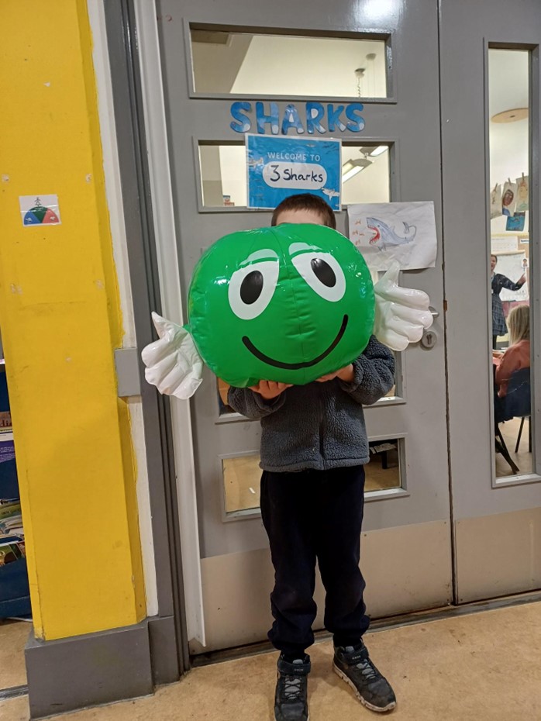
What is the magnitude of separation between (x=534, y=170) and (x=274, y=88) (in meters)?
0.89

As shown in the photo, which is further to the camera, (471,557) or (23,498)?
(471,557)

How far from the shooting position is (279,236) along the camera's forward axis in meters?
0.89

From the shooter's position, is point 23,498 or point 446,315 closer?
point 23,498

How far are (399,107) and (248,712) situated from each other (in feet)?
5.66

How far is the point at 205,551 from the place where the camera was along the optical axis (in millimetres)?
1457

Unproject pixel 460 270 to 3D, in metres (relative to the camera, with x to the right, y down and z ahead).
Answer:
(0.60, -0.28, 1.55)

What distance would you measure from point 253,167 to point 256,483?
928 millimetres

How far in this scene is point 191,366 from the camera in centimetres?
100

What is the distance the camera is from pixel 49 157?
47.1 inches

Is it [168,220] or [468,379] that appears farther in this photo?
[468,379]

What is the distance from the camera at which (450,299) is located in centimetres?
155

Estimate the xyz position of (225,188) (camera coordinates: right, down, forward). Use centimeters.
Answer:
(-13, -50, 142)

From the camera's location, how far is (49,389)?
4.10 ft

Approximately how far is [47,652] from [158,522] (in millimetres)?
422

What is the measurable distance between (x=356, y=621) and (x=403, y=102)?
1.47 metres

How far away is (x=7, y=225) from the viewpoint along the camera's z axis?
1199mm

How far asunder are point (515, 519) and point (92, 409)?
1.41 meters

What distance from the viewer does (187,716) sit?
49.4 inches

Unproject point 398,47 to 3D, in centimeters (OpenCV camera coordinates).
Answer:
(38, -92, 144)

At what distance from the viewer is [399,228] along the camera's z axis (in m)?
1.48
